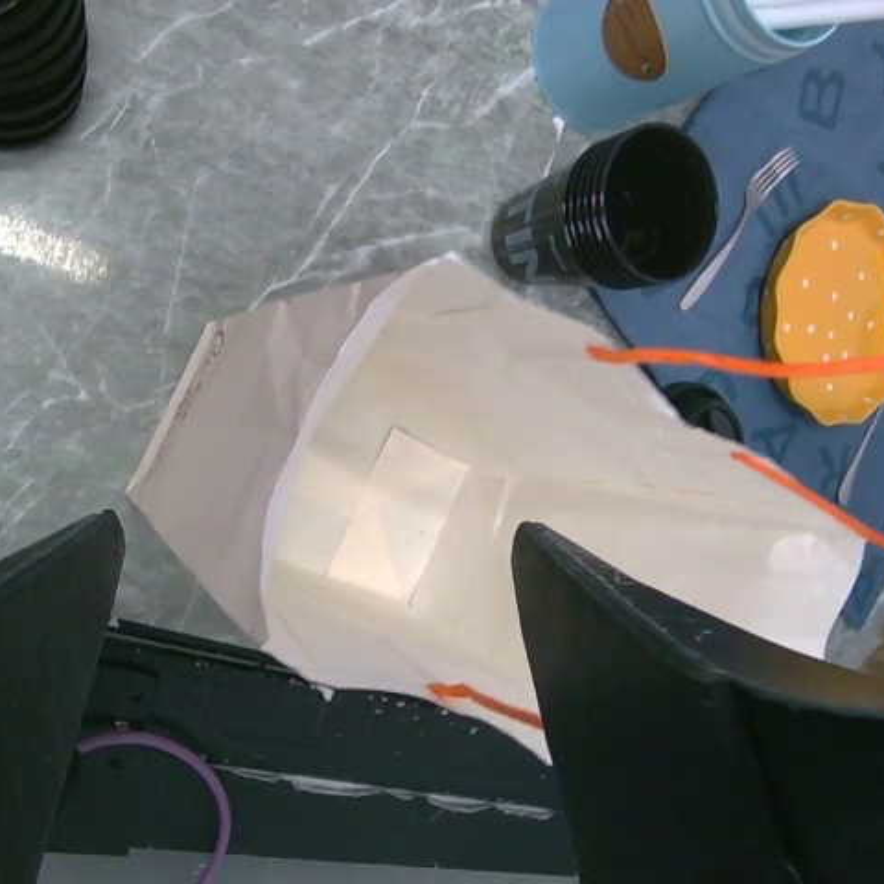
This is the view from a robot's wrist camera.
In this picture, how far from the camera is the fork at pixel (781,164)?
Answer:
0.603 metres
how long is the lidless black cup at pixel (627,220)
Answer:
0.137 metres
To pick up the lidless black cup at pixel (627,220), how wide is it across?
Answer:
0.080 metres
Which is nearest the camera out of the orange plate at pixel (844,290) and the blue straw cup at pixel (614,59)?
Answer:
the blue straw cup
